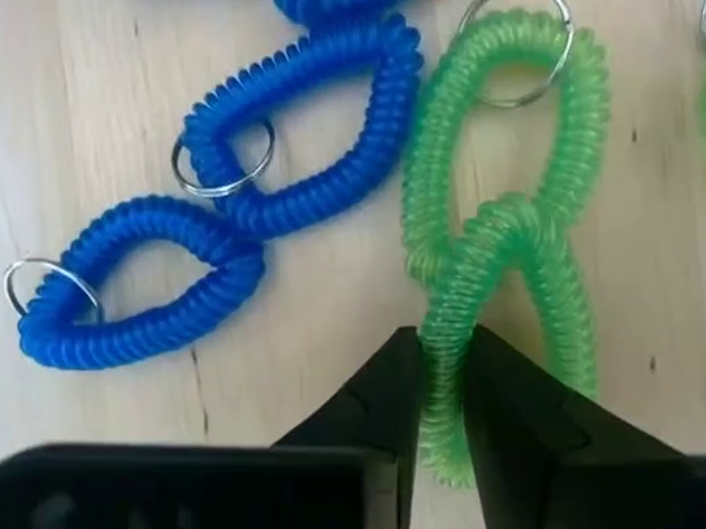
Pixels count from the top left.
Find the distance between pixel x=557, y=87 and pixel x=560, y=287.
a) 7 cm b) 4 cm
b)
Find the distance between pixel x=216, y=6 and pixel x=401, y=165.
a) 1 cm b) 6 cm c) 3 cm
b)
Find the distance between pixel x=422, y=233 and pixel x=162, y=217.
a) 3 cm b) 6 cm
b)
